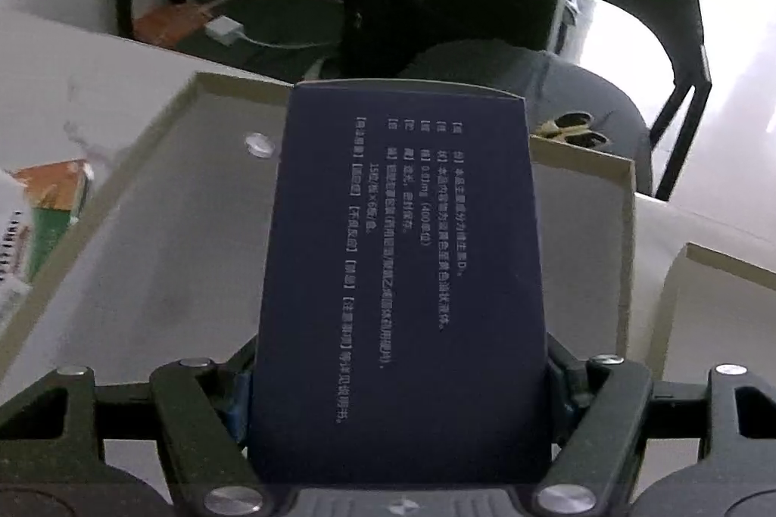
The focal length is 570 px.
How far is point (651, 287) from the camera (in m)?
0.327
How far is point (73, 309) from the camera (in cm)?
23.6
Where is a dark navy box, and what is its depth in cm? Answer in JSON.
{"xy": [403, 353], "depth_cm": 10.1}
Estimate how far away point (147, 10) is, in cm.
104.8
